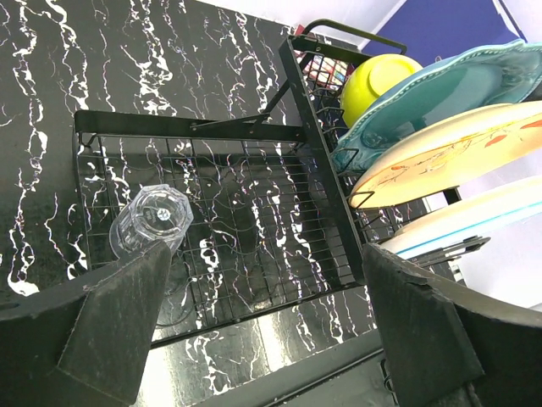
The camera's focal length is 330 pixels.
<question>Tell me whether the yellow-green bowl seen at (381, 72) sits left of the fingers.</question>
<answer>No</answer>
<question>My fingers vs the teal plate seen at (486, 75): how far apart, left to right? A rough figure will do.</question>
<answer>Roughly 19 centimeters to the right for the teal plate.</answer>
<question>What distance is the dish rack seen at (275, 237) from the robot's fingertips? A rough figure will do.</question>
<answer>40 centimeters away.</answer>
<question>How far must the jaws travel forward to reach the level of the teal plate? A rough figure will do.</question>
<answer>Something like 20 centimeters.</answer>
